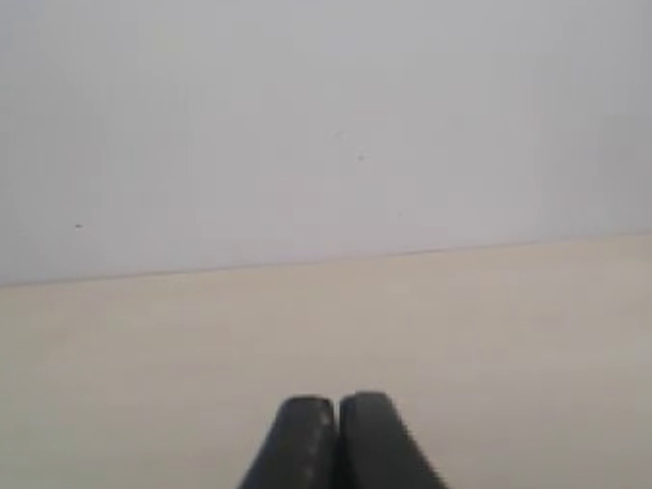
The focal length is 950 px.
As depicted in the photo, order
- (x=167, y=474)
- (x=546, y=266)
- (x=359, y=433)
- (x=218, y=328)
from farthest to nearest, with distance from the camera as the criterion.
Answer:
(x=546, y=266), (x=218, y=328), (x=167, y=474), (x=359, y=433)

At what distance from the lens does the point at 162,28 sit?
0.644 metres

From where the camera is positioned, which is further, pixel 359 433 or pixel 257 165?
pixel 257 165

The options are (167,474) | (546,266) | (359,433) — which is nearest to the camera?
(359,433)

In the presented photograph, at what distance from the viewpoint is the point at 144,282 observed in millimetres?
705

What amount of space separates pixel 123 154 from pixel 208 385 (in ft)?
0.655

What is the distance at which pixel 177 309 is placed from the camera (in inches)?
26.12

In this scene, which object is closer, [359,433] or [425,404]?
[359,433]

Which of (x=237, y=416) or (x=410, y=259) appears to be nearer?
(x=237, y=416)

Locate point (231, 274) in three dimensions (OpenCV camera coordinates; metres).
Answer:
(-0.070, 0.022, 0.708)

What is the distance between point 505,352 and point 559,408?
0.212ft

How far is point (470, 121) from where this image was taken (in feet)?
2.259

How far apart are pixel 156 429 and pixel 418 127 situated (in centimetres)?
29.2

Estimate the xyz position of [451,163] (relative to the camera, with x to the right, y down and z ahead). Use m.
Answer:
(0.092, -0.059, 0.702)

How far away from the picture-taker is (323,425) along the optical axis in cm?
10.7

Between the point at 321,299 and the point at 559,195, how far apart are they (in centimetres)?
20.2

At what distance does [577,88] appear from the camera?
2.242ft

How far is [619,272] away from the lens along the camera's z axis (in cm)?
67.9

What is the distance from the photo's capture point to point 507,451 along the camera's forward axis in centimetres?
49.6

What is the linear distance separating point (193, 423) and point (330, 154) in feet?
0.790

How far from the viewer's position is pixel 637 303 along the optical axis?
2.085 feet

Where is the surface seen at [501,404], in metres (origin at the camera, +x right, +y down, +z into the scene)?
(0.097, 0.088, 0.533)

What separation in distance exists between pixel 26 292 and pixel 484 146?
0.351m
